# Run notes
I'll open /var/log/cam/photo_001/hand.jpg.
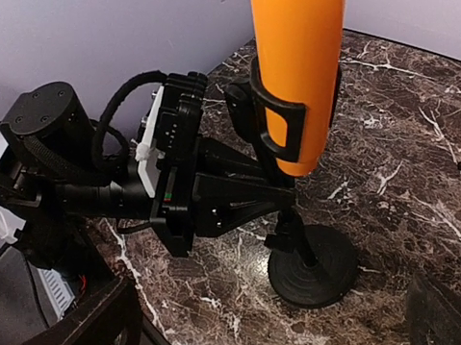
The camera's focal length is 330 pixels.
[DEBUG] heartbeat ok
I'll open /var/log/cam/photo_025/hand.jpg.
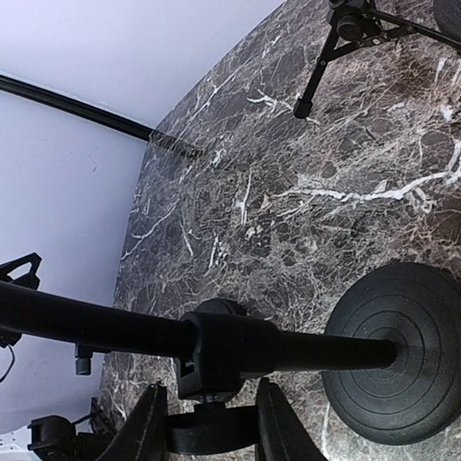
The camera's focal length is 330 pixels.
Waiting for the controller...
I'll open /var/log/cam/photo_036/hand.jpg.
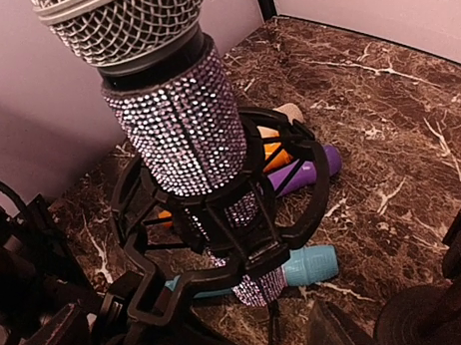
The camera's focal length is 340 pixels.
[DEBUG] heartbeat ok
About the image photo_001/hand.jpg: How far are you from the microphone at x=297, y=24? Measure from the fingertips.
approx 9 cm
